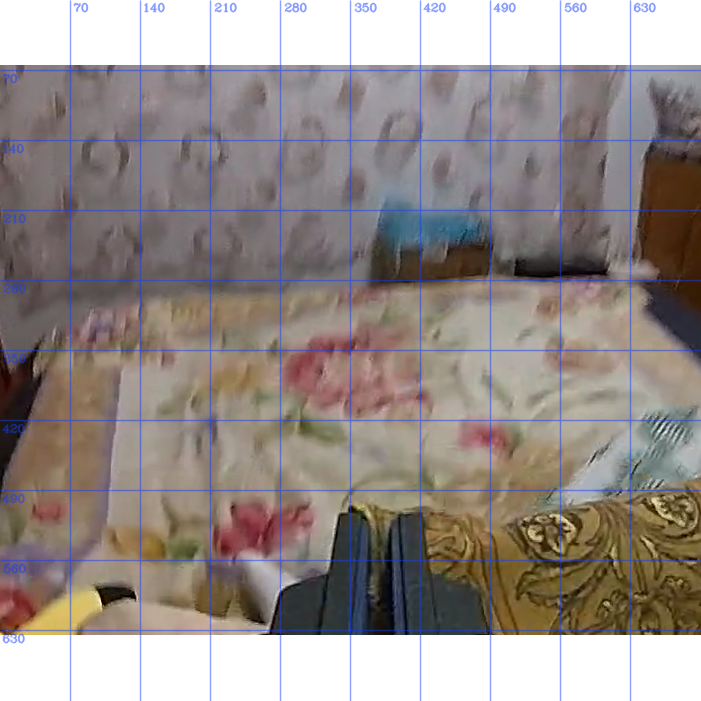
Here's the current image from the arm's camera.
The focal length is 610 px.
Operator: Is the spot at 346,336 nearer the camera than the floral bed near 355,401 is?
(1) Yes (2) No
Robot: 2
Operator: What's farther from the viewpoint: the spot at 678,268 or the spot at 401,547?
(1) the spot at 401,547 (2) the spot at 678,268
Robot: 2
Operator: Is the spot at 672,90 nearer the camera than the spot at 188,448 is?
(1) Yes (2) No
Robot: 2
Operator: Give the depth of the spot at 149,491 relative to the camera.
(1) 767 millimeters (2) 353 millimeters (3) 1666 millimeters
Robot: 1
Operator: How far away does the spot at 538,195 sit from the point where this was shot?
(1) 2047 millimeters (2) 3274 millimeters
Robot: 1
